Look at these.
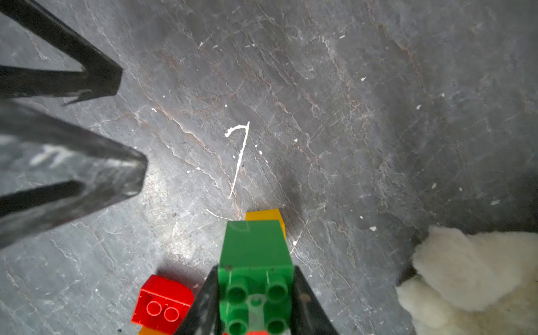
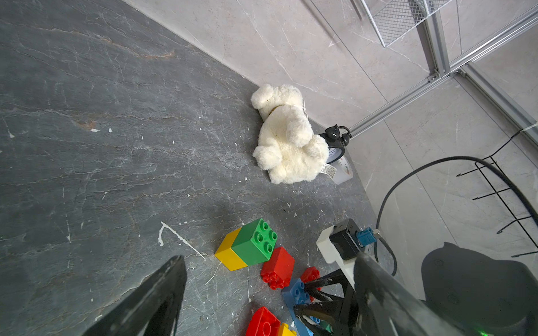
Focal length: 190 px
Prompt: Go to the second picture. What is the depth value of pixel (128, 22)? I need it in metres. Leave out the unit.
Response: 0.324

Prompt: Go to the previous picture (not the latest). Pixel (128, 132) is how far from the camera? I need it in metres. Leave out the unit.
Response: 0.169

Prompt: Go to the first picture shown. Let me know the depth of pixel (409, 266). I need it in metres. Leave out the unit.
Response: 0.187

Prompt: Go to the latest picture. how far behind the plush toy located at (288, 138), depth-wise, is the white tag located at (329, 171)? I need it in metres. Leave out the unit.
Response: 0.071

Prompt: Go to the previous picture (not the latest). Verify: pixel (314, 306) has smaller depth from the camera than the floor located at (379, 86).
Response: yes

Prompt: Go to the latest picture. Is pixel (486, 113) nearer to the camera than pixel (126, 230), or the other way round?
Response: pixel (126, 230)

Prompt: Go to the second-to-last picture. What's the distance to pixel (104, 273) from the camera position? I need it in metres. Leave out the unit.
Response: 0.182

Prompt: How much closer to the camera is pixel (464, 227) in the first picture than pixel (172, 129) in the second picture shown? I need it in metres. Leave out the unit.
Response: 0.109

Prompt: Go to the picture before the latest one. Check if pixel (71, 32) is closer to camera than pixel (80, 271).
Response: yes

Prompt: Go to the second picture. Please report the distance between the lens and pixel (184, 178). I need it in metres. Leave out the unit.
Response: 0.273

